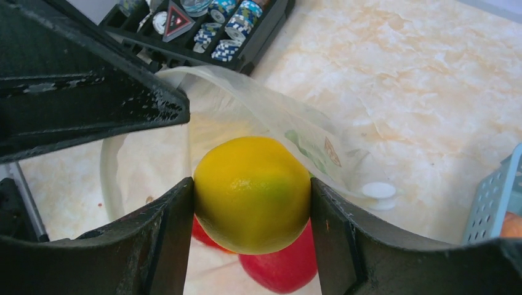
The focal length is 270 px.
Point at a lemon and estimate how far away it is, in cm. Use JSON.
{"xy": [252, 188], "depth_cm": 11.8}
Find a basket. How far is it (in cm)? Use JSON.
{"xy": [497, 200], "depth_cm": 22.8}
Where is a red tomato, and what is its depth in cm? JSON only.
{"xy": [283, 270], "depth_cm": 21.7}
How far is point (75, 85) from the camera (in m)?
0.098
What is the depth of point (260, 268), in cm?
22.3
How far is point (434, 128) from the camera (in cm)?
33.5
